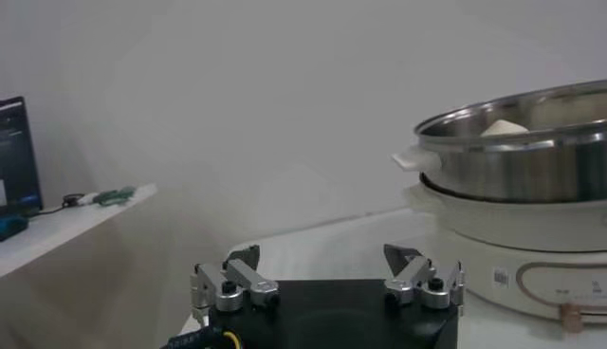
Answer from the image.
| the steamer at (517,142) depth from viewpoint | 303 millimeters |
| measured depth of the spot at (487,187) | 334 millimeters |
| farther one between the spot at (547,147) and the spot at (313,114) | the spot at (313,114) |
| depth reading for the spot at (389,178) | 740 millimeters |
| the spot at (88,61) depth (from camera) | 711 millimeters |
